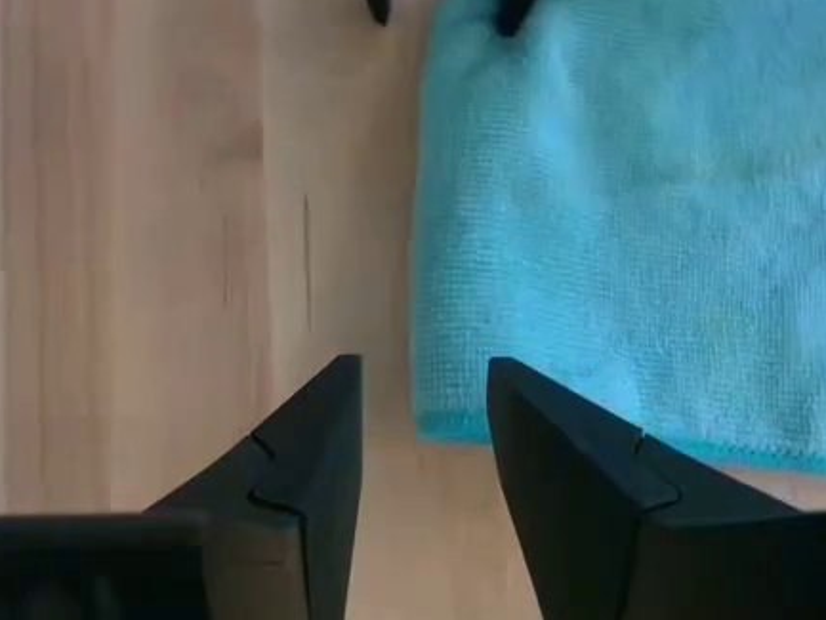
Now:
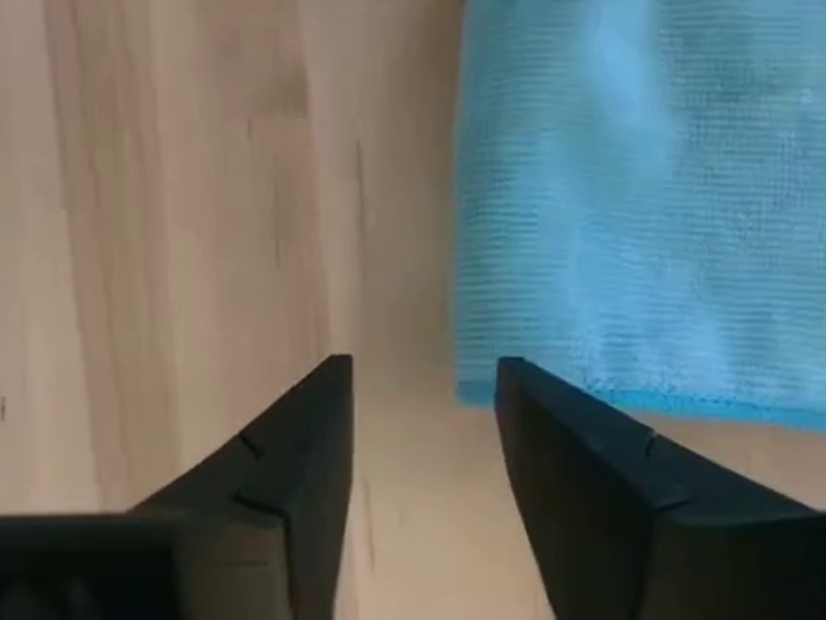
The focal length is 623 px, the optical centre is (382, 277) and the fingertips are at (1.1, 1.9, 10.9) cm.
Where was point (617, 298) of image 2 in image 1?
[553, 340]
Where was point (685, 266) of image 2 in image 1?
[604, 317]
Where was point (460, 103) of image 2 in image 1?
[417, 170]
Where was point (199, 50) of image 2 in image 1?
[158, 100]
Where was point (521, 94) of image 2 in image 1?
[478, 162]
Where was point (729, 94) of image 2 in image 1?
[637, 180]
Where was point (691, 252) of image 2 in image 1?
[608, 306]
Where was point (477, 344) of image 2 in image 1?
[441, 375]
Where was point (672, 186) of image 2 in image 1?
[594, 250]
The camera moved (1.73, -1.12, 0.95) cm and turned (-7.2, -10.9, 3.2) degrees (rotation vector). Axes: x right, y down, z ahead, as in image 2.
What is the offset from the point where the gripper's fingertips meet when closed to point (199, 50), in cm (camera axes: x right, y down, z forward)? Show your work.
In image 1: (158, 100)
Lens distortion: small
Without the rotation = (158, 100) rotated by (7.2, 10.9, -3.2) degrees = (267, 33)
Shift in x = 267 - 199 = 68 px
Pixels from centre = 267 - 382 = -115 px
Depth = (focal length · move right - pixels from centre · move ahead) / shift = (623 · 1.73 - (-115) · 0.95) / 68 = (1077.79 - (-109.25)) / 68 = 1187.04 / 68 = 17.5 cm
Right of the camera = (x - centre x) · depth / focal length = (199 - 382) · 17.5 / 623 = -5.1 cm
Down from the camera = (y - centre y) · depth / focal length = (50 - 277) · 17.5 / 623 = -6.4 cm
Offset = (right, down, depth) - fingertips = (-5.1, -6.4, 17.5) - (1.1, 1.9, 10.9) = (-6.2, -8.3, 6.6) cm
If I closed now, would that point be between the fingertips? no
